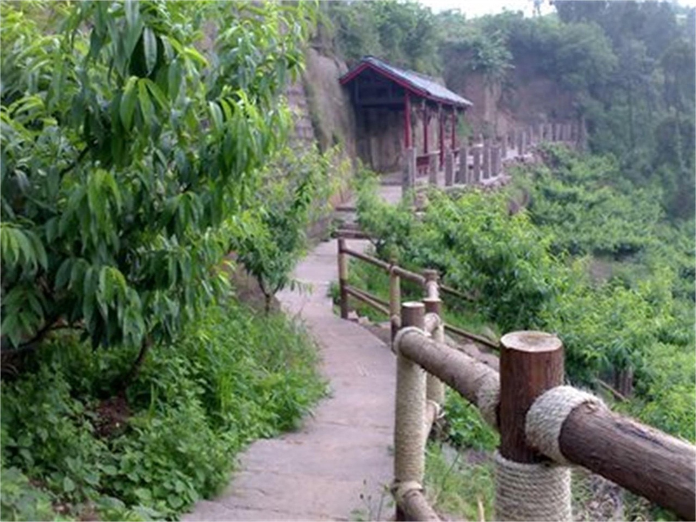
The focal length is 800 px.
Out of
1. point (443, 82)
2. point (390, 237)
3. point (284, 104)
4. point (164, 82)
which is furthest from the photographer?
point (443, 82)

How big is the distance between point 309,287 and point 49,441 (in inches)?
135

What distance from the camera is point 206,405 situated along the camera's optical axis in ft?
12.8

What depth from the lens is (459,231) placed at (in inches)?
276

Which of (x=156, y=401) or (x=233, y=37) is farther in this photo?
(x=156, y=401)

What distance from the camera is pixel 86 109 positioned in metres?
2.24

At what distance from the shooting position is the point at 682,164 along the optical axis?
24.0 metres

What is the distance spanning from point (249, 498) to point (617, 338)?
12.8ft

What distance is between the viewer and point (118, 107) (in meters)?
2.13

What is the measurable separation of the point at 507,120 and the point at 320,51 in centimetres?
1335

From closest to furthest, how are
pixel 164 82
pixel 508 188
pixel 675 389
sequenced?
pixel 164 82 < pixel 675 389 < pixel 508 188

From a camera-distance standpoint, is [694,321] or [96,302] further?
[694,321]

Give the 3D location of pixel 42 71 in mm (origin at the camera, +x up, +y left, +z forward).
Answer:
(595, 961, 2527)

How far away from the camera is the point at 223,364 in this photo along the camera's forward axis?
4.20 metres

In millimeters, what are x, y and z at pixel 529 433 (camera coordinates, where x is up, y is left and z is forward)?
(-263, -277, 1228)

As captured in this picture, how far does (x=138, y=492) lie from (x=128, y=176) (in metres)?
1.16

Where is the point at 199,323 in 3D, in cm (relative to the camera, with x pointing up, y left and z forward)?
(-31, 74, 398)

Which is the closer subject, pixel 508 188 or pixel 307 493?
pixel 307 493

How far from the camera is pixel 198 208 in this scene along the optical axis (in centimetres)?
254

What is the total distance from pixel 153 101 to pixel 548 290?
14.9ft

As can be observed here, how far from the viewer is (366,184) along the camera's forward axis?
34.3 feet

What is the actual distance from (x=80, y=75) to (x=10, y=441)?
1287mm

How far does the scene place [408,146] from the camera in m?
15.1
